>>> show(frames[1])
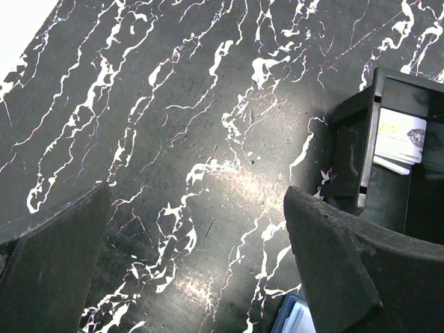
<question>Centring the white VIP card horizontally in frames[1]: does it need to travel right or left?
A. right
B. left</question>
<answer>B</answer>
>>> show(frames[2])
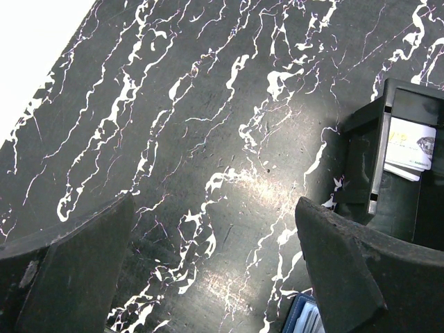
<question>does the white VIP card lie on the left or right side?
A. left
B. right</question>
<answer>B</answer>
